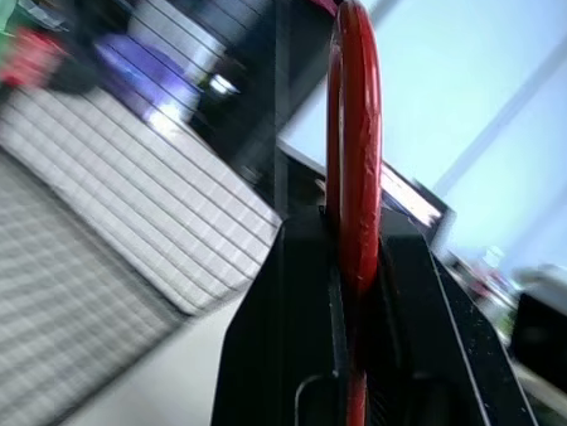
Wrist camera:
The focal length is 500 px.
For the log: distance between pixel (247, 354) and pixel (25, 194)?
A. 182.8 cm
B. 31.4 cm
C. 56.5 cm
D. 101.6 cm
B. 31.4 cm
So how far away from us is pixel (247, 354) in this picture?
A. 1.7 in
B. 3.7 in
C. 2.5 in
C. 2.5 in
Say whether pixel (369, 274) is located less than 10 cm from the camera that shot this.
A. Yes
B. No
A. Yes
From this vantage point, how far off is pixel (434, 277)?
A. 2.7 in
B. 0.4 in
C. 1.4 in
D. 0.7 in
A. 2.7 in
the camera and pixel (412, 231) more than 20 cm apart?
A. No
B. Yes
A. No
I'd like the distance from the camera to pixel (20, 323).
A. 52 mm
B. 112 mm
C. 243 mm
C. 243 mm
